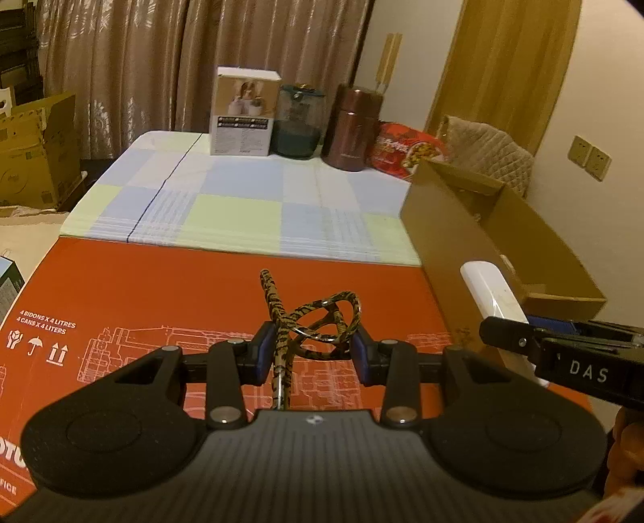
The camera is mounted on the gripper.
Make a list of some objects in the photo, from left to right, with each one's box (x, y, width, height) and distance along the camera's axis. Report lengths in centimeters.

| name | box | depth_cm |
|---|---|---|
| red cardboard sheet | [0, 238, 450, 276] | 26.8 |
| checkered tablecloth | [61, 131, 359, 135] | 47.3 |
| brown curtain | [176, 0, 193, 132] | 119.0 |
| white product box | [210, 67, 71, 89] | 54.5 |
| dark glass jar | [271, 84, 53, 75] | 62.7 |
| brown metallic canister | [321, 84, 62, 87] | 61.8 |
| red snack package | [370, 122, 76, 58] | 68.8 |
| open cardboard box | [400, 161, 206, 190] | 37.4 |
| beige quilted chair cover | [438, 116, 96, 80] | 75.6 |

